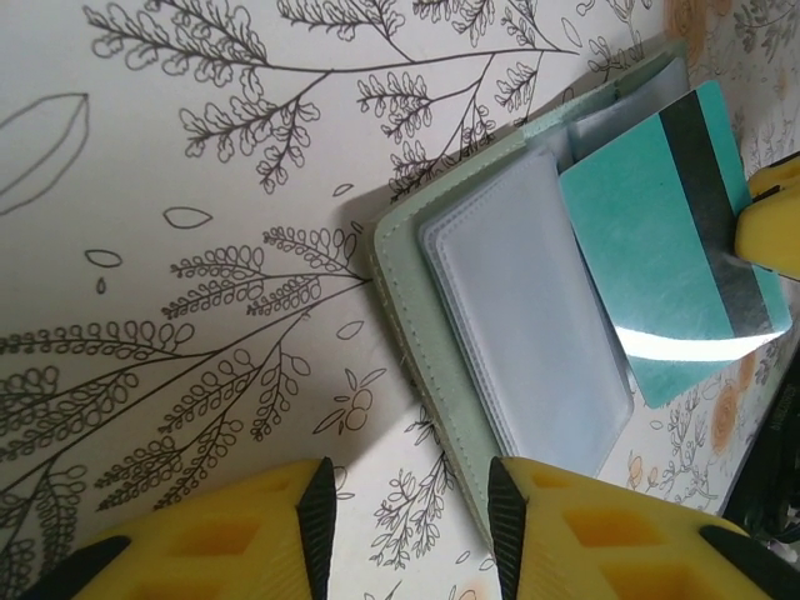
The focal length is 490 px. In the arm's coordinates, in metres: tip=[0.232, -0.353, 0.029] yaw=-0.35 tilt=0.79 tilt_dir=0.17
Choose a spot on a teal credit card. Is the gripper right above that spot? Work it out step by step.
Teal credit card: at (663, 238)
Where the gripper would land: (370, 457)
Error right in the image ≈ 0.089 m
Error up in the image ≈ 0.047 m
Image right, in the arm's axes = (cos(yaw), sin(yaw)) = (cos(-0.35), sin(-0.35)) = (0.939, -0.343)
Image up, in the arm's axes = (-sin(yaw), cos(yaw)) = (0.343, 0.939)
Move = error right × image right + error up × image up = 0.089 × (0.939, -0.343) + 0.047 × (0.343, 0.939) = (0.100, 0.014) m
Target = tip + move = (0.232, -0.353) + (0.100, 0.014) = (0.332, -0.339) m
Length of the move = √(0.100² + 0.014²) = 0.101 m
Lined up (within 0.02 m)? 0.101 ≥ 0.02, so no
